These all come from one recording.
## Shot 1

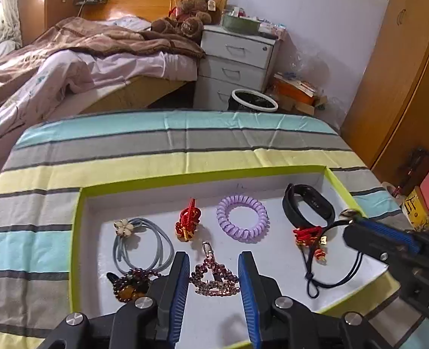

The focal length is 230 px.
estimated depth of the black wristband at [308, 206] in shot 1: 256 millimetres
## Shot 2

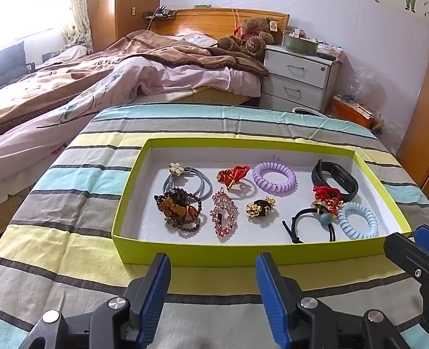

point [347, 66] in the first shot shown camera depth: 1309 millimetres
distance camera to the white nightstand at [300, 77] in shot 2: 1169 millimetres
